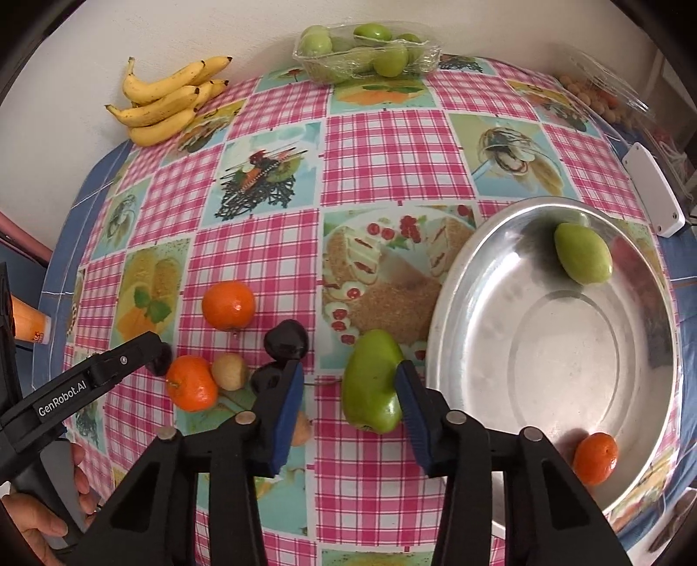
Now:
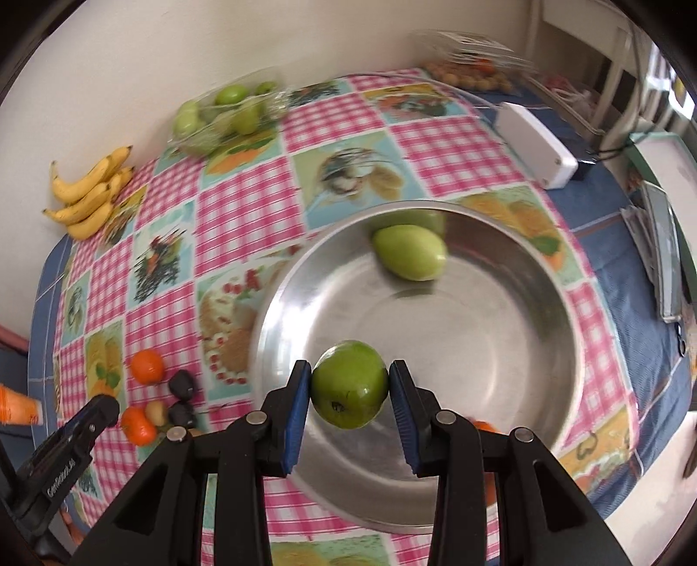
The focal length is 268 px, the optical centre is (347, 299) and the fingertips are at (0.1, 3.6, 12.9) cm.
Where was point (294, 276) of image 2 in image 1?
[488, 240]
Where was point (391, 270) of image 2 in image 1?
[563, 266]
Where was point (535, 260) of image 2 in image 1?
[662, 298]
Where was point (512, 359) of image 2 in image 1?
[628, 382]
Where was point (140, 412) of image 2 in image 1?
[203, 366]
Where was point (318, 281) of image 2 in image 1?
[498, 254]
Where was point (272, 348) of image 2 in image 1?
[454, 316]
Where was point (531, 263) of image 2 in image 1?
[659, 300]
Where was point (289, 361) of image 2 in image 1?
[462, 335]
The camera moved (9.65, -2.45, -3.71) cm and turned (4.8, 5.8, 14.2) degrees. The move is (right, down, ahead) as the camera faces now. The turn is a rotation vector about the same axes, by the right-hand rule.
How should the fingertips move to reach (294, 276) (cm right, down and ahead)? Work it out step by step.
Same point in image 1: (488, 240)
Lens distortion: too large to triangulate
Estimated depth ≈ 18.6 cm
Right of the camera = (x - centre x) × depth / focal length = (294 - 347) × 18.6 / 268 = -3.7 cm
Down from the camera = (y - centre y) × depth / focal length = (276 - 299) × 18.6 / 268 = -1.6 cm
From the fingertips = (right, down, depth) - fingertips = (-3.7, -1.6, 18.6) - (0.1, 3.6, 12.9) = (-3.8, -5.2, 5.7) cm
Between the fingers? no
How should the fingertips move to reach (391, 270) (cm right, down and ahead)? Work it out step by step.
Same point in image 1: (563, 266)
Lens distortion: too large to triangulate
Estimated depth ≈ 19.0 cm
Right of the camera = (x - centre x) × depth / focal length = (391 - 347) × 19.0 / 268 = 3.1 cm
Down from the camera = (y - centre y) × depth / focal length = (270 - 299) × 19.0 / 268 = -2.1 cm
From the fingertips = (right, down, depth) - fingertips = (3.1, -2.1, 19.0) - (0.1, 3.6, 12.9) = (3.0, -5.7, 6.1) cm
Between the fingers? no
